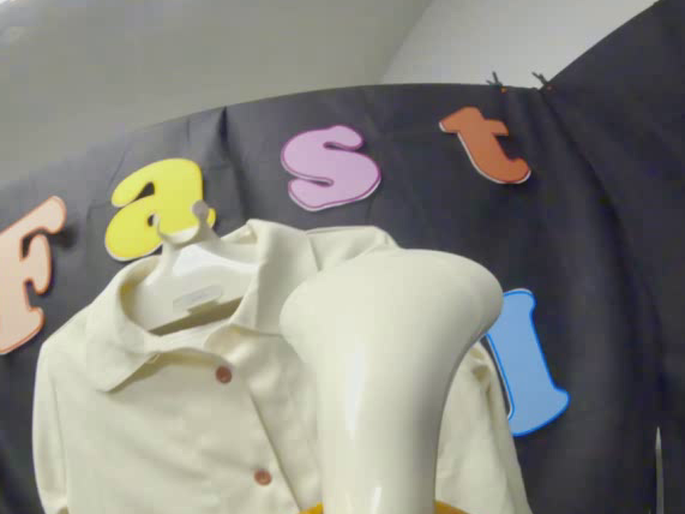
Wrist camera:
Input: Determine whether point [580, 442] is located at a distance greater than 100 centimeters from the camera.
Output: No.
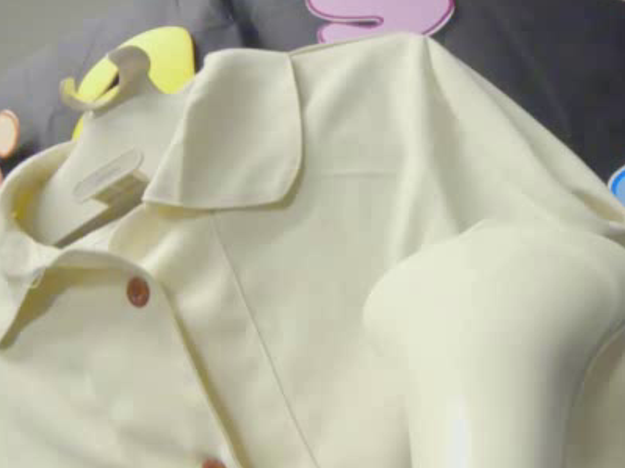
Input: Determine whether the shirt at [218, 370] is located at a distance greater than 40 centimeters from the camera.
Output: No.
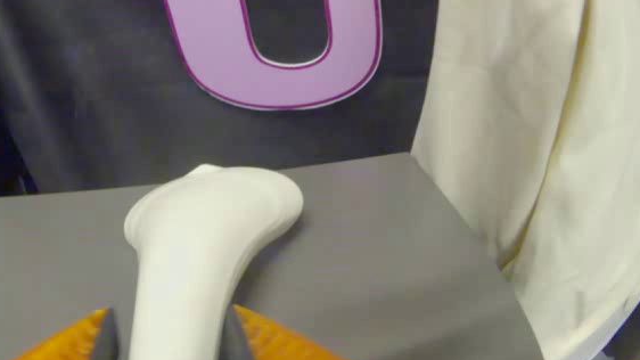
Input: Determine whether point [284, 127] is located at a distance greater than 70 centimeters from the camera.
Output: No.
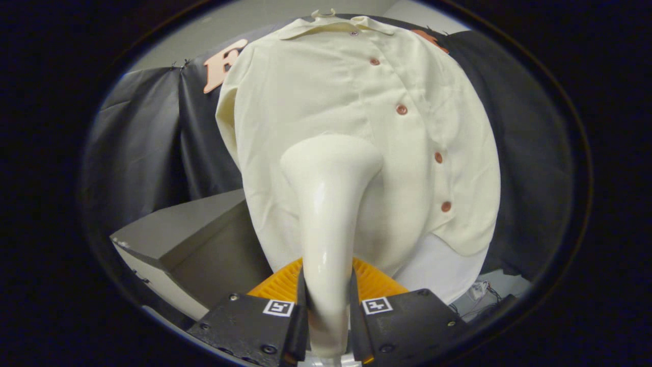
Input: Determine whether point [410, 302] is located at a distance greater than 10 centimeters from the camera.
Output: No.
